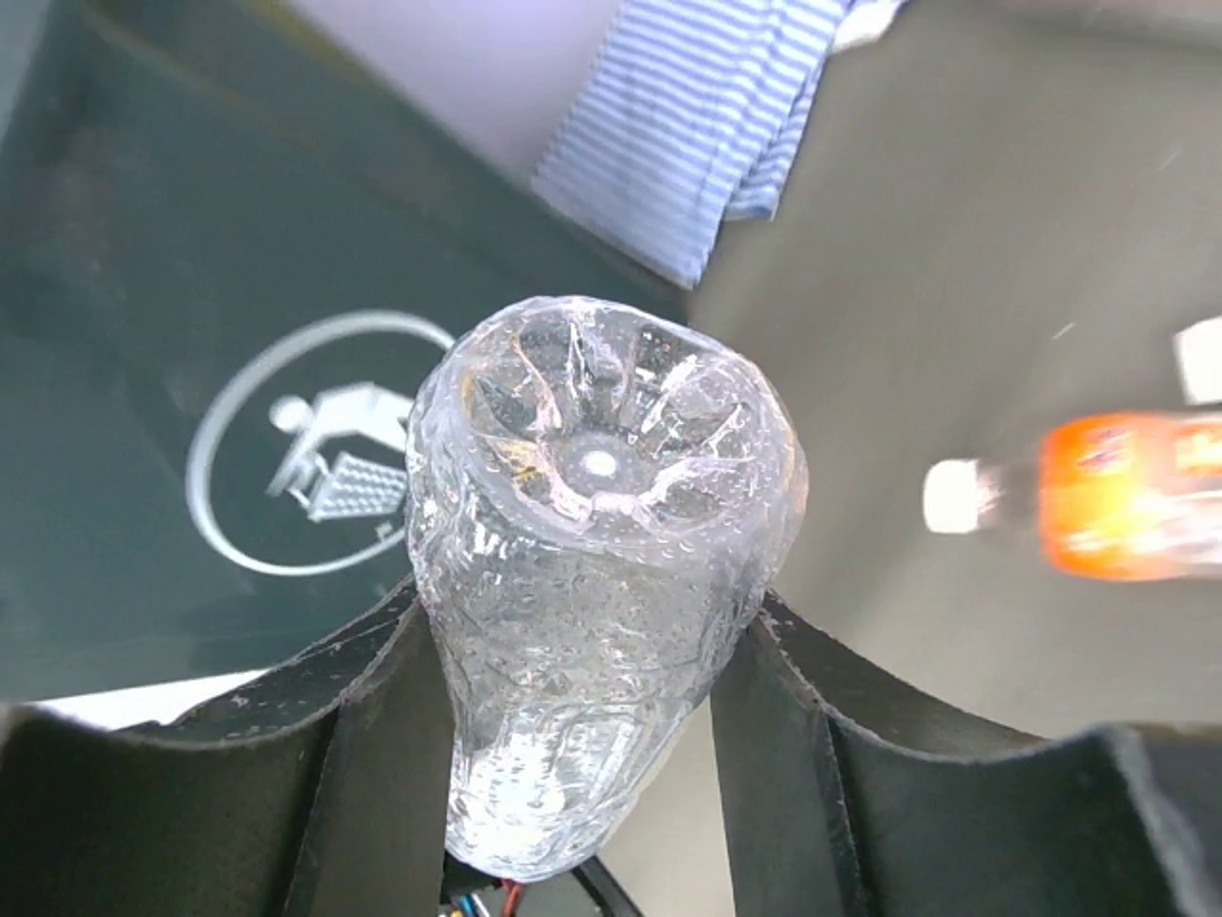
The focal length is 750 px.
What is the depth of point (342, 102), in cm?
25.0
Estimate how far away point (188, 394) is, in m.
0.260
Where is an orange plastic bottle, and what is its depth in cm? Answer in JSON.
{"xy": [1117, 491], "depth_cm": 26.4}
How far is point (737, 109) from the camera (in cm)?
45.4
